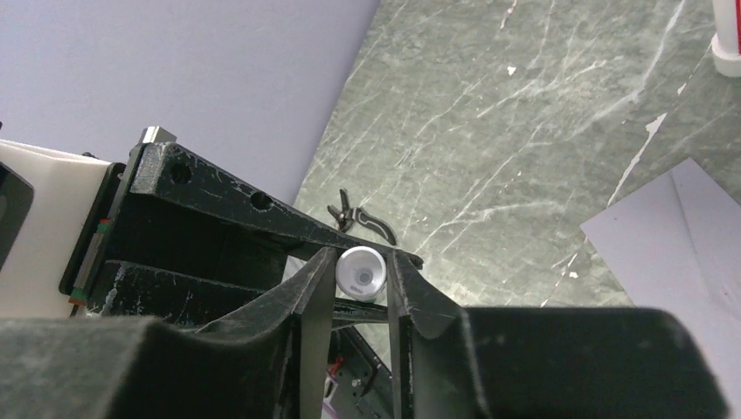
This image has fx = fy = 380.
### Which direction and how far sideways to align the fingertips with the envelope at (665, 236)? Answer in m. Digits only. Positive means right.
+0.27

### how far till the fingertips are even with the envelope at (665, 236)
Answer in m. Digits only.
0.12

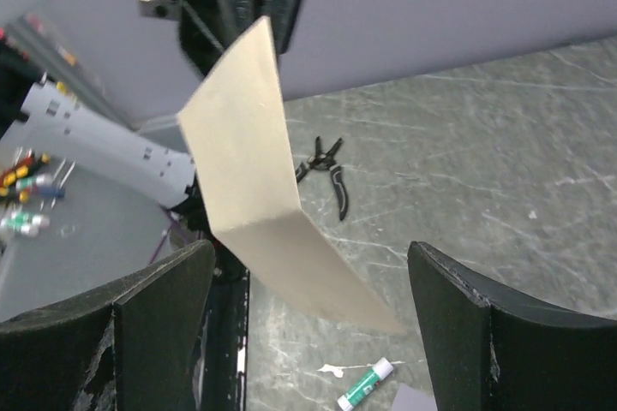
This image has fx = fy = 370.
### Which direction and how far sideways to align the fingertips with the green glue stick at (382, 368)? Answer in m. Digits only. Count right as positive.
+0.08

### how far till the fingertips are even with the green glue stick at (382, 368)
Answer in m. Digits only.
0.06

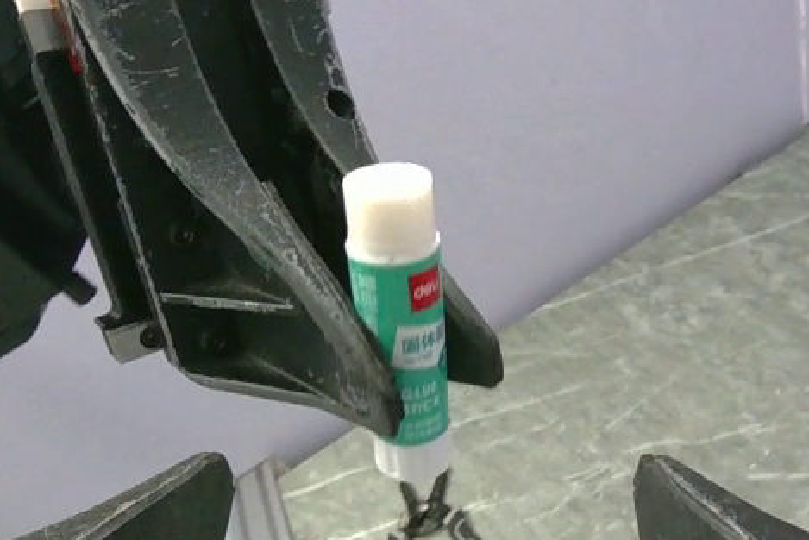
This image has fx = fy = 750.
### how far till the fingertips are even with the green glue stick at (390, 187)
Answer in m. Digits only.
0.04

